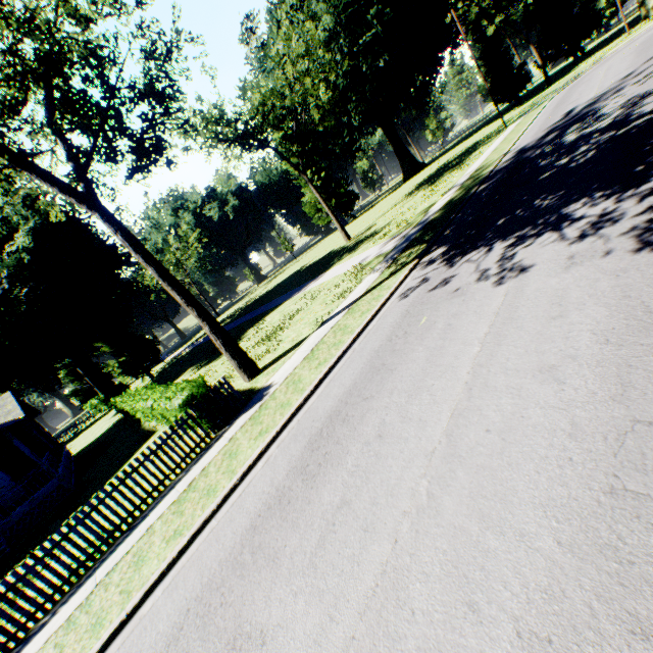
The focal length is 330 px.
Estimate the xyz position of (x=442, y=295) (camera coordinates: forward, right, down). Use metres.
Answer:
(8.91, 3.16, -0.85)

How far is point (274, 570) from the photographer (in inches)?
181

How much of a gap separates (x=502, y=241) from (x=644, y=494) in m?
8.07

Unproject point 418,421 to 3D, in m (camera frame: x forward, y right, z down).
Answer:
(5.31, 1.50, 1.55)

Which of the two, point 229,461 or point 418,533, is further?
point 229,461

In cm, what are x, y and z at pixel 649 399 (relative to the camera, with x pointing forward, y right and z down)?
(343, 340, 77)

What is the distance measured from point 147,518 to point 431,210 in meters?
20.3

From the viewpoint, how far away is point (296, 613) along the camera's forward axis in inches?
152

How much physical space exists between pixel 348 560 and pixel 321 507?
1086mm

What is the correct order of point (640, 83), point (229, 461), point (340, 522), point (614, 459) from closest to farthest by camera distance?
point (614, 459), point (340, 522), point (229, 461), point (640, 83)

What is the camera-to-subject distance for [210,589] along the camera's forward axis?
5059 millimetres

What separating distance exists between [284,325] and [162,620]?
14245 millimetres

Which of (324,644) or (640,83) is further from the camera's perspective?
(640,83)

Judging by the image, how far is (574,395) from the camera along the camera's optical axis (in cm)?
399

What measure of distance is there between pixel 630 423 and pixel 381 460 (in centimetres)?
307

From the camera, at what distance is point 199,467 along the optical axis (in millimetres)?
8984

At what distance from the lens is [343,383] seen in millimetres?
8172

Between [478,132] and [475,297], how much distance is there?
64.1 meters

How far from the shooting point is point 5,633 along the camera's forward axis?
7.10 m

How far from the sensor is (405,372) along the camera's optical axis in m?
6.79

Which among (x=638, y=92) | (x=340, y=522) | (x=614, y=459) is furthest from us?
(x=638, y=92)

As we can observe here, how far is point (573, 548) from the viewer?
2.81m

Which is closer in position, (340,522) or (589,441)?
(589,441)
